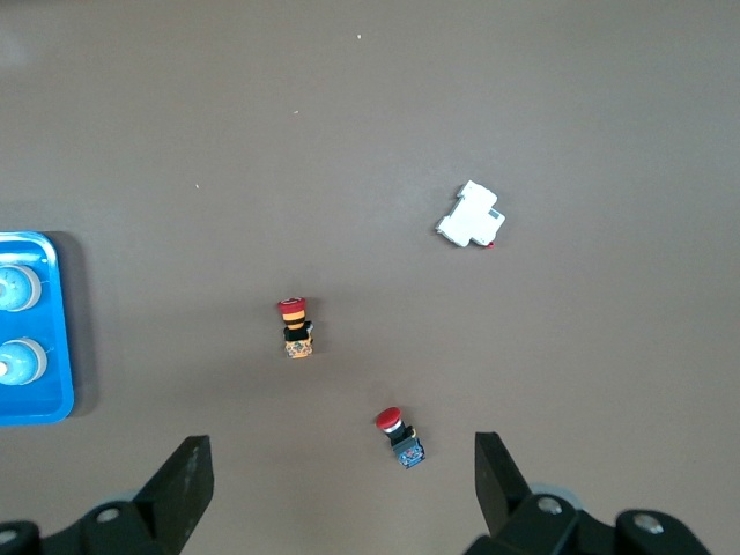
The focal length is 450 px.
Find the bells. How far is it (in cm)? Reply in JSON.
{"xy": [16, 288], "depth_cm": 58.6}
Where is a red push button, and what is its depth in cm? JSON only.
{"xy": [398, 435], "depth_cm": 61.3}
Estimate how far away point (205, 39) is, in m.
0.58
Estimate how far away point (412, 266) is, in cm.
61.4
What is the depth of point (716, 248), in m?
0.61
